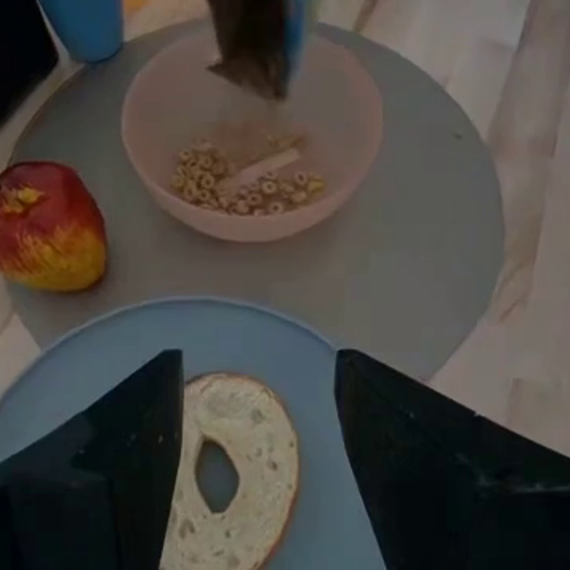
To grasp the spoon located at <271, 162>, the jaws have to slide right.
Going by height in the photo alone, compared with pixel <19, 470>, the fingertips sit higher.
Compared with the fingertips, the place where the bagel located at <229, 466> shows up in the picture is lower.
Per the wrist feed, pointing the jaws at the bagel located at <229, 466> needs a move down.
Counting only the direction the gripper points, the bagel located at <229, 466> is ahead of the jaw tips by 150 mm.
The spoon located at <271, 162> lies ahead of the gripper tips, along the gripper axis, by 319 mm.
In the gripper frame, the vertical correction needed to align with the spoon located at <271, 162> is 8 mm up.
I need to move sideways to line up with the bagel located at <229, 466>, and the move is 5 mm to the left.
